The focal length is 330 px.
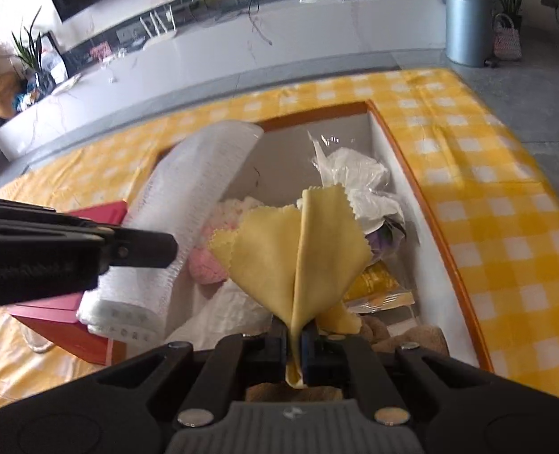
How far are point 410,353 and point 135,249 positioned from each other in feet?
0.426

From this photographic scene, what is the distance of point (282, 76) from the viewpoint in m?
1.515

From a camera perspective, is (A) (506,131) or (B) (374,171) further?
(A) (506,131)

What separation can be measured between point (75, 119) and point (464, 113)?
7.086ft

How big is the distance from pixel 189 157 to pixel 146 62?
68.27 inches

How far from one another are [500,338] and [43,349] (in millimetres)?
499

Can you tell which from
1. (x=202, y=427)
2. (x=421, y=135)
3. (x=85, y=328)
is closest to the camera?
(x=202, y=427)

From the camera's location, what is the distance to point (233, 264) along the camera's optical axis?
0.437ft

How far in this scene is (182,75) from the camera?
1628 mm

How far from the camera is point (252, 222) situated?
0.135 metres

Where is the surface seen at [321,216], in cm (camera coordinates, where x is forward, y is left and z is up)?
(13.4, -1.7, 0.4)

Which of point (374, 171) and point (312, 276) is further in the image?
point (374, 171)

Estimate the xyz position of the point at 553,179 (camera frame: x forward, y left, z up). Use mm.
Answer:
(792, -863, 163)

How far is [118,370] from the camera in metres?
0.072

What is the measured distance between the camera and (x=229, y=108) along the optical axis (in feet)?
1.841

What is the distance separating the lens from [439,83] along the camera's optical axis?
0.488 metres

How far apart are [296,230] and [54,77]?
2.394 m

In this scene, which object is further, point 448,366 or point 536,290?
point 536,290

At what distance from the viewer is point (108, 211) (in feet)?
0.870

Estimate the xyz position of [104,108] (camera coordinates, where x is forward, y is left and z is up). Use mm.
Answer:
(1747, 1067, 724)

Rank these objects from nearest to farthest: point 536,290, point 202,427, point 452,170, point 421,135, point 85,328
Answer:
point 202,427 < point 85,328 < point 536,290 < point 452,170 < point 421,135

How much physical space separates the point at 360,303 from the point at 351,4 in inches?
62.69

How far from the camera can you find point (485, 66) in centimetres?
127.3
